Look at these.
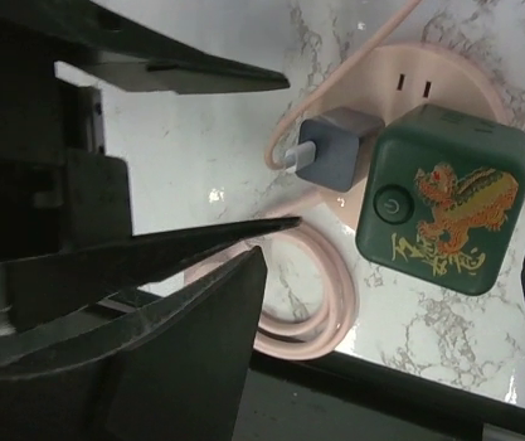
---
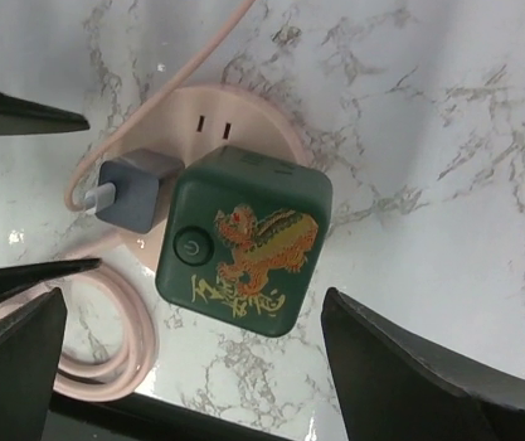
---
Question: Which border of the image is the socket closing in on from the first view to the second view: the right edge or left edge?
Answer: left edge

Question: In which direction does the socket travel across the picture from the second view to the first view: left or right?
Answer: right

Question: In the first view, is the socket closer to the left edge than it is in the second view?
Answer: no

